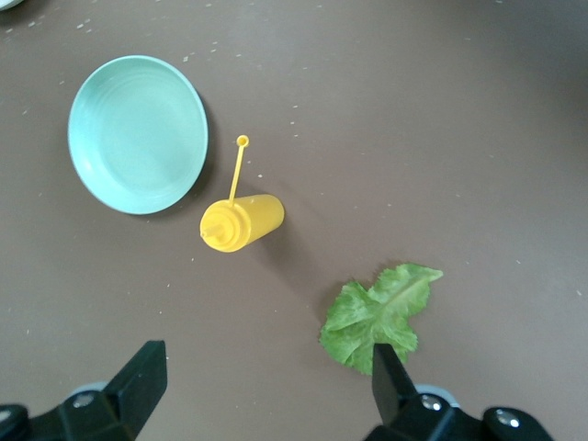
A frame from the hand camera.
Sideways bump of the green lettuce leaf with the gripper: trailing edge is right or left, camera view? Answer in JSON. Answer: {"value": "left"}
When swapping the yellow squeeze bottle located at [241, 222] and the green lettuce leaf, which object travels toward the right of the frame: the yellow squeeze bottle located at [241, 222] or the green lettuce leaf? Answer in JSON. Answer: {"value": "the yellow squeeze bottle"}
